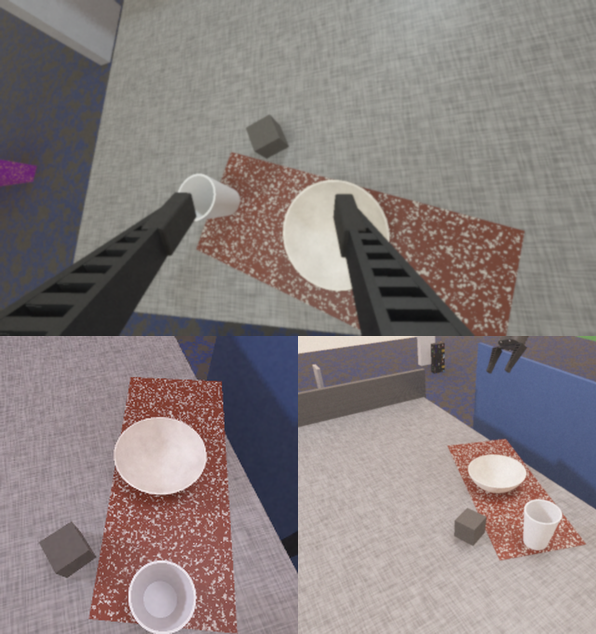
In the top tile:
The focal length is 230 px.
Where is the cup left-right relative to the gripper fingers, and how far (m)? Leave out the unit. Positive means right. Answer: -0.189
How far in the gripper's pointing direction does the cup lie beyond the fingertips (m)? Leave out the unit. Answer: 0.331
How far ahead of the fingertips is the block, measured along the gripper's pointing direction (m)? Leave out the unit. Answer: 0.354
